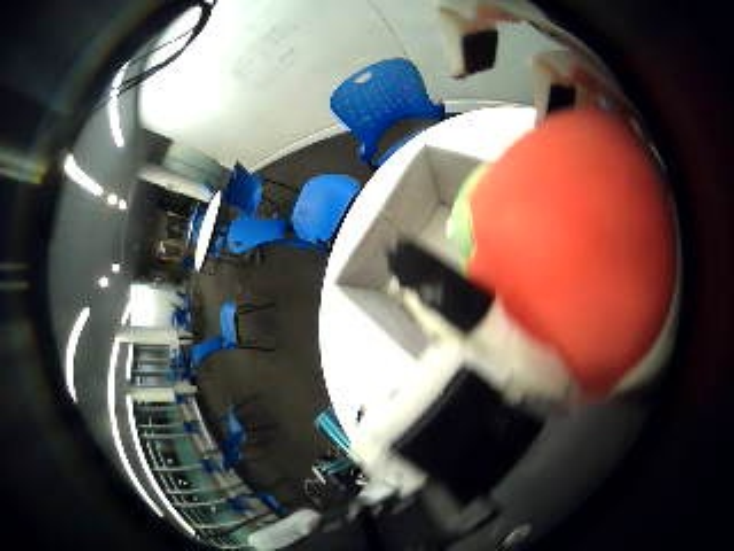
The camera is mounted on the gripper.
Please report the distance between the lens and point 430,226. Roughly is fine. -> 32 cm.
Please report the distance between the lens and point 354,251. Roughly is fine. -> 22 cm.
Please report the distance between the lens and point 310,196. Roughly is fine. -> 104 cm.
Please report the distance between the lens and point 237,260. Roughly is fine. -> 258 cm.
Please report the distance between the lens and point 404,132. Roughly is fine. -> 162 cm.
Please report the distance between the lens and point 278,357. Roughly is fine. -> 171 cm.
